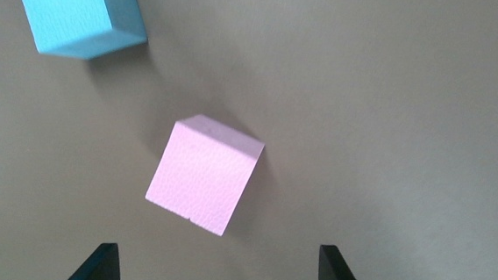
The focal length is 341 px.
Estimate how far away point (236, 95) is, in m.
0.28
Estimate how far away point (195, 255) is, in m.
0.31
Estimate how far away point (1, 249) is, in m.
0.34
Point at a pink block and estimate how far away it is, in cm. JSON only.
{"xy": [204, 174], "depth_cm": 23.1}
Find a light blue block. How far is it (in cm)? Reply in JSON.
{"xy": [81, 0], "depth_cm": 22.8}
